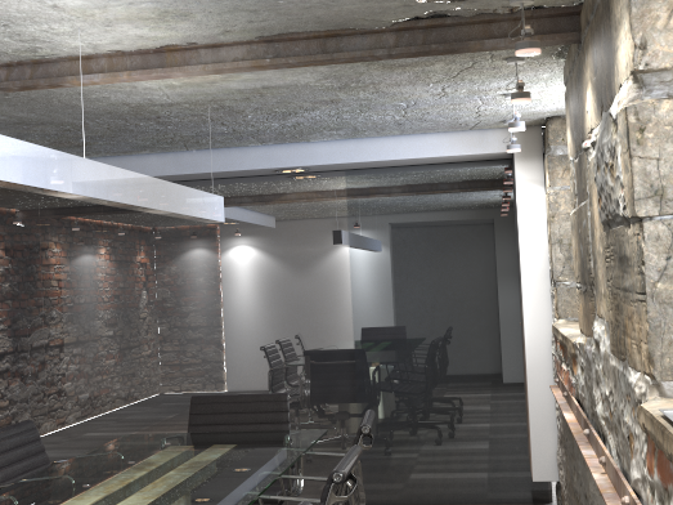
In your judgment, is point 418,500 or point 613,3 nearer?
point 613,3

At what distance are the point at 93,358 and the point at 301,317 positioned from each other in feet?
4.46

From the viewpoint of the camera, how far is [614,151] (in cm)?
269

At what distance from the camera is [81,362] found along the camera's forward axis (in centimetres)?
714

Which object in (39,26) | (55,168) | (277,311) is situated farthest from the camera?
(277,311)

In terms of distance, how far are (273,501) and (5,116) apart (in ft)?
6.75

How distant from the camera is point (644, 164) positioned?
2382 millimetres

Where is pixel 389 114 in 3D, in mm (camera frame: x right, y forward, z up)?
(257, 5617, 679)

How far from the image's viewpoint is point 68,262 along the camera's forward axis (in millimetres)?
7164

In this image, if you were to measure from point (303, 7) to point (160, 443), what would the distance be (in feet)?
6.97

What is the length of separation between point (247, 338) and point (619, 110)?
4716 millimetres

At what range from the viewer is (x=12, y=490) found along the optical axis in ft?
12.2

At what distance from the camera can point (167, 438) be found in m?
4.85

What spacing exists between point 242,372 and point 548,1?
13.2 feet

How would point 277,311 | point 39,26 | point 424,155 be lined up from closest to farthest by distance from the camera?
point 39,26, point 424,155, point 277,311

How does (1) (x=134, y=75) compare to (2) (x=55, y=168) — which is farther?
(1) (x=134, y=75)

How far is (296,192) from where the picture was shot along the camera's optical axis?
6.97 meters

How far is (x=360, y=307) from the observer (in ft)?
22.6

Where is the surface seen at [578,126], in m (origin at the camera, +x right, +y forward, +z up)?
(0.80, 3.85, 0.42)

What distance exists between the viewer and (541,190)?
637 centimetres

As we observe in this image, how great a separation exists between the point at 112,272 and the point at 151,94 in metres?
2.65

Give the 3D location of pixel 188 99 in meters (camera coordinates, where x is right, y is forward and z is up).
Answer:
(-0.63, 4.85, 0.65)

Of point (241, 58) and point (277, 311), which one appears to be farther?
point (277, 311)
